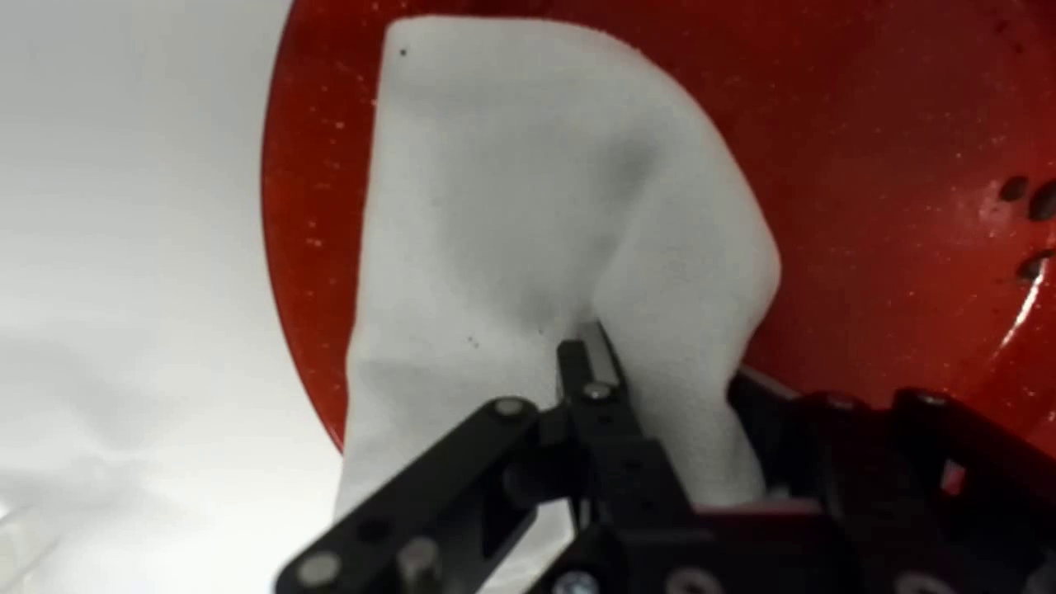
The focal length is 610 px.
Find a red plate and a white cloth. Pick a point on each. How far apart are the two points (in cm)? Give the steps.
Red plate: pixel (878, 101), depth ~ 16.7 cm
White cloth: pixel (563, 211), depth ~ 15.9 cm
Gap across the image ~ 9.3 cm
Depth gap = 16.7 - 15.9 = 0.8 cm
Distance = sqrt(gap across the image**2 + depth gap**2) = sqrt(9.3**2 + 0.8**2) = 9.3 cm
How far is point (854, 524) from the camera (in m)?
0.08
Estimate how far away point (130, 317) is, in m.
0.21
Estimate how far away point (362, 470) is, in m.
0.17
